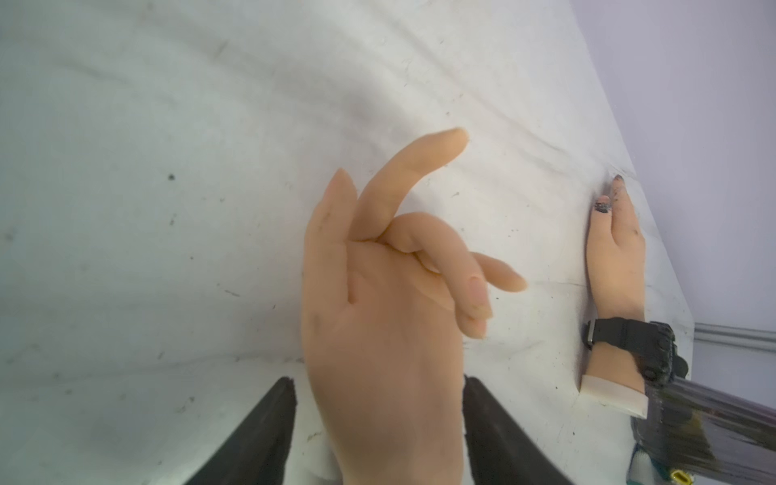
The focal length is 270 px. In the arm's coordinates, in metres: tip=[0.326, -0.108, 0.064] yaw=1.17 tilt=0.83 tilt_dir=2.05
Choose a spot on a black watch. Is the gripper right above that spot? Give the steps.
Black watch: at (645, 339)
Going straight down, the gripper lands at: (377, 390)
Gap right in the image: about 0.278 m
Gap up in the image: about -0.013 m, ignoring height (the point only appears above the landing spot because of the viewpoint)
Image right, in the arm's axes = (cos(yaw), sin(yaw)) = (cos(1.17), sin(1.17)) = (0.390, 0.921)
Image up, in the arm's axes = (-sin(yaw), cos(yaw)) = (-0.921, 0.390)
Move = gap right * image right + gap up * image up = 0.278 * (0.390, 0.921) + (-0.013) * (-0.921, 0.390) = (0.120, 0.251) m
New position = tip + move = (0.326, -0.108) + (0.120, 0.251) = (0.446, 0.143) m
Distance to move = sqrt(0.120^2 + 0.251^2) = 0.278 m
Lined up (within 0.02 m)? 0.278 >= 0.02, so no
